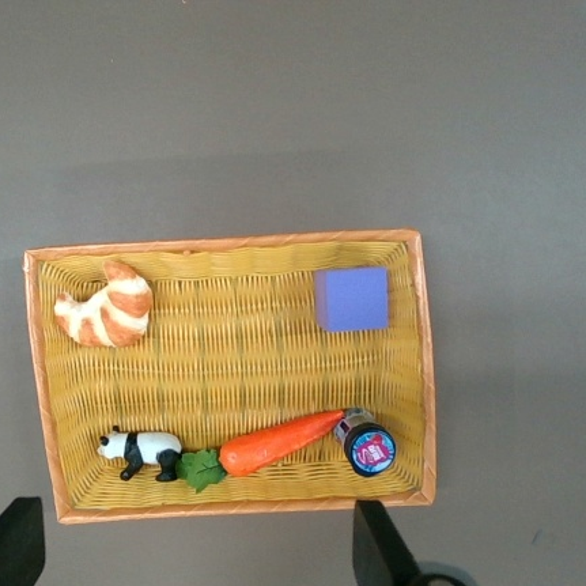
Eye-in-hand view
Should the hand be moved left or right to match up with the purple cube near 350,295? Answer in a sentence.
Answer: With the gripper as reference, the purple cube near 350,295 sits to the right.
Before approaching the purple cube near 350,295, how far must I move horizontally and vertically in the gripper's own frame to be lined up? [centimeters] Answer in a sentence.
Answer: The alignment correction needed for the purple cube near 350,295 in the gripper's frame is 12.7 cm right and 6.7 cm up.
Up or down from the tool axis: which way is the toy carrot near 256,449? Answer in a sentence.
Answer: To aim directly at the toy carrot near 256,449, the end effector must shift, in its own frame, down.
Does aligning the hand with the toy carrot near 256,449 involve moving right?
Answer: yes
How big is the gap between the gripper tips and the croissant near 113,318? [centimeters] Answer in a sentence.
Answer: Distance from the claw tips to the croissant near 113,318 is estimated at 39.7 cm.
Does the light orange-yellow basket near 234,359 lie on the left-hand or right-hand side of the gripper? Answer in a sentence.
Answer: In this image, the light orange-yellow basket near 234,359 sits on the gripper's right.
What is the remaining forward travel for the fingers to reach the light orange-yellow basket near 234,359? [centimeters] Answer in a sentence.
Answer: The forward offset of the light orange-yellow basket near 234,359 from the gripper's fingertips along the tool axis is 42.8 cm.
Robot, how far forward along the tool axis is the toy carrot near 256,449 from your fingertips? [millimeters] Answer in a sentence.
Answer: Depth-wise, along the approach, the toy carrot near 256,449 lies in front of the fingers by 397 mm.
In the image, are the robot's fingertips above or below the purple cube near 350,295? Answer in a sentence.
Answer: The robot's fingertips appear below the purple cube near 350,295 in the image.
